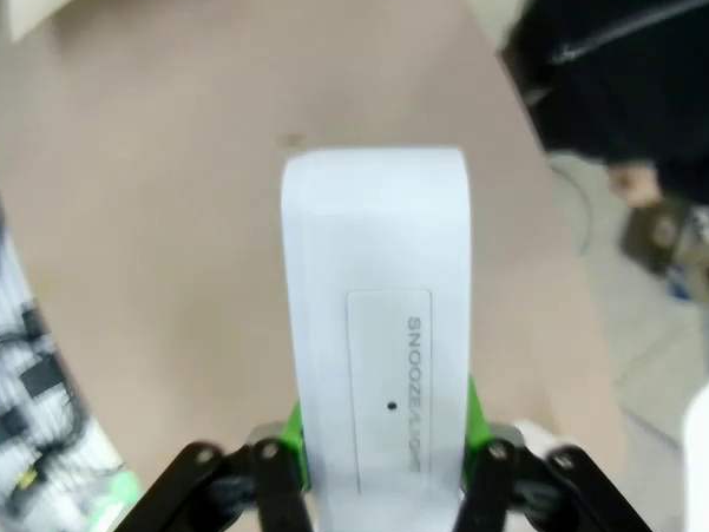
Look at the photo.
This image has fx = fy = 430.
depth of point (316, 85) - 16.0 inches
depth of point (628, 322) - 56.6 inches
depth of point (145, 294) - 16.6 inches
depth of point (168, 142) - 15.9 inches
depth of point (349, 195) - 3.8 inches
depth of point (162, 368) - 17.0 inches
